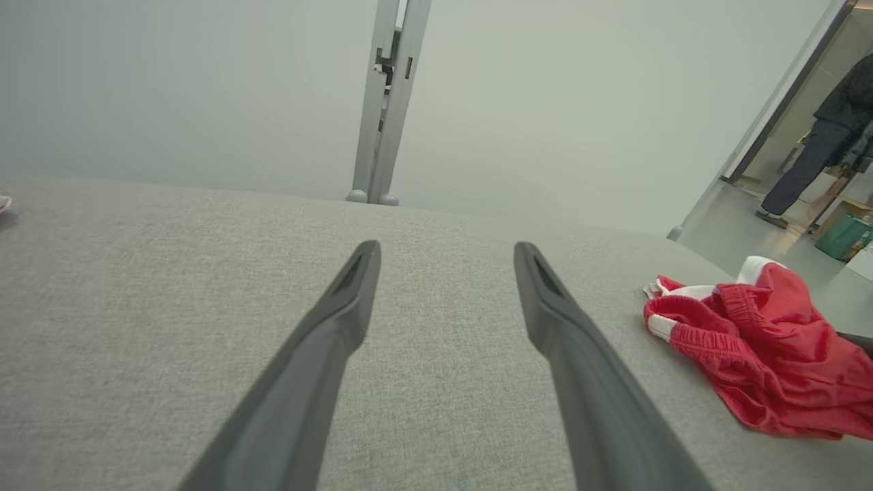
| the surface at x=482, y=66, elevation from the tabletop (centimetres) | 15.2 |
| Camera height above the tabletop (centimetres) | 17.2 |
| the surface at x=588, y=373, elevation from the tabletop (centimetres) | 12.3 |
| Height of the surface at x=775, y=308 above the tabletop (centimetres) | 5.8 |
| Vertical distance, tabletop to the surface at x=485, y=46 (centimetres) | 18.5 |
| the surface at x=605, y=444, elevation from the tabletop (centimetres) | 12.1 |
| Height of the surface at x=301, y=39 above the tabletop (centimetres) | 12.4 |
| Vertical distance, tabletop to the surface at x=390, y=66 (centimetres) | 11.5 |
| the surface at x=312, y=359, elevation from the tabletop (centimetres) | 11.3 |
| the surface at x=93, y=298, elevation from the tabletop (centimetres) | 0.0 |
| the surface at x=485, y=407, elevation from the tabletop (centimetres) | 0.0 |
